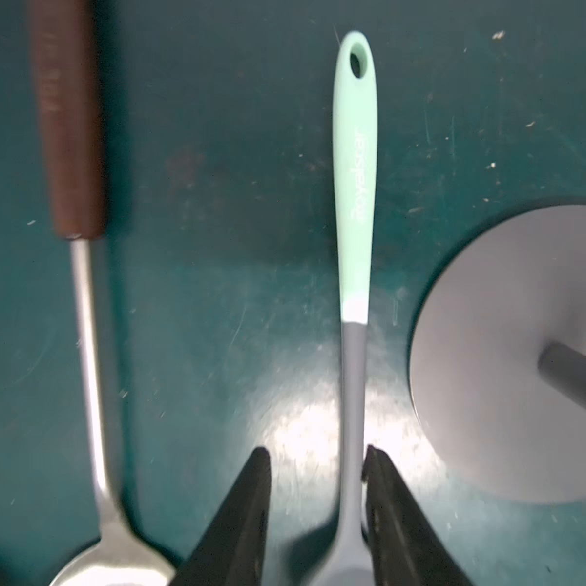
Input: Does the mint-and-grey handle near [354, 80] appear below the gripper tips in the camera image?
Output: no
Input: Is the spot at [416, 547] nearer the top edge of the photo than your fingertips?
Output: no
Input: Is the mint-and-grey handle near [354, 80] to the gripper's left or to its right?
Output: right
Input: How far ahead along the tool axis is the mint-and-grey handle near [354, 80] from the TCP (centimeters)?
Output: 9.2 cm
